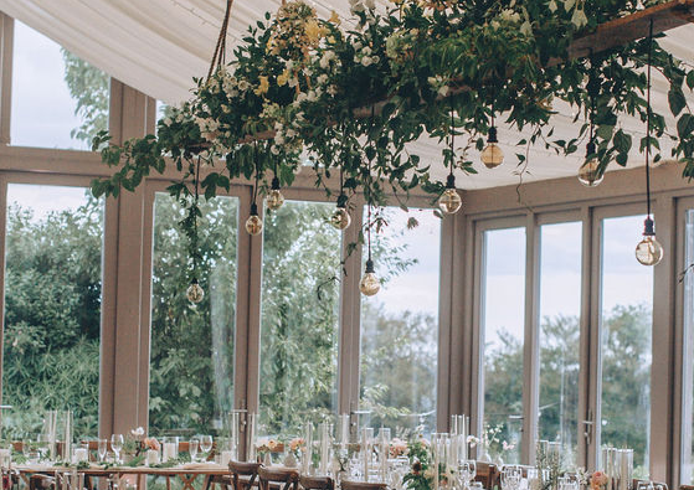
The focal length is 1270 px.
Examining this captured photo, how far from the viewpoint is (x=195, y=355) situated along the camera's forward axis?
1232 cm

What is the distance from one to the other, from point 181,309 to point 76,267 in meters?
1.09

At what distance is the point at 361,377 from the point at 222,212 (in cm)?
218

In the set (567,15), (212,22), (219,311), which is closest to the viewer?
(567,15)

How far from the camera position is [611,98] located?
14.4ft

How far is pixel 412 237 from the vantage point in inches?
518

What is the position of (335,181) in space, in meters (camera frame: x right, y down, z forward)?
(-0.11, -0.63, 12.78)

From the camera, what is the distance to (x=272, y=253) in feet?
41.4

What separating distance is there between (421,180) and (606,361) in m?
6.49

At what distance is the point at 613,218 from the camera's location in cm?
1154

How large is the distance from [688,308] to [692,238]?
0.59m

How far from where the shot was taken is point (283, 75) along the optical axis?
5039mm

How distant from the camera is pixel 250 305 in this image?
12.5 metres

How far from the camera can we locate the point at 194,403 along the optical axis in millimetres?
12273

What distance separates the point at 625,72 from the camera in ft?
13.8

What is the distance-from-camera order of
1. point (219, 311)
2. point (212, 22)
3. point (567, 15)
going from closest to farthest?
point (567, 15)
point (212, 22)
point (219, 311)

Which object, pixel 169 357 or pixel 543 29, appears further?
pixel 169 357

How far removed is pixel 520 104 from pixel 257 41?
166 centimetres

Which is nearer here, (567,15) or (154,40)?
(567,15)

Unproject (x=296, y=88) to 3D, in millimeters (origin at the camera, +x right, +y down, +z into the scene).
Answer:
(-206, -631, 5152)

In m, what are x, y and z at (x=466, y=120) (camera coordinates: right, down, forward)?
(0.41, -0.43, 4.41)

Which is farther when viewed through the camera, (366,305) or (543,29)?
(366,305)

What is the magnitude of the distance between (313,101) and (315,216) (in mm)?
8016
